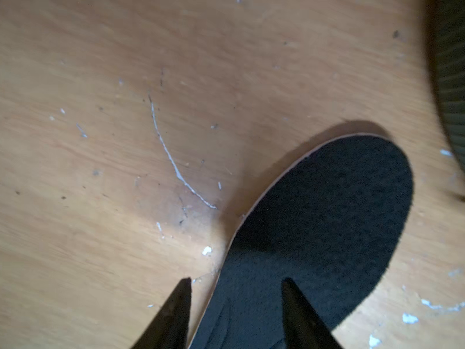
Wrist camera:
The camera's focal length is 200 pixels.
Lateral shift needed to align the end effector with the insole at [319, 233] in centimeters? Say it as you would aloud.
Right by five centimetres
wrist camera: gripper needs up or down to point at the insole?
Up
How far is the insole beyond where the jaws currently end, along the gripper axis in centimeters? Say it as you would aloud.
Two centimetres
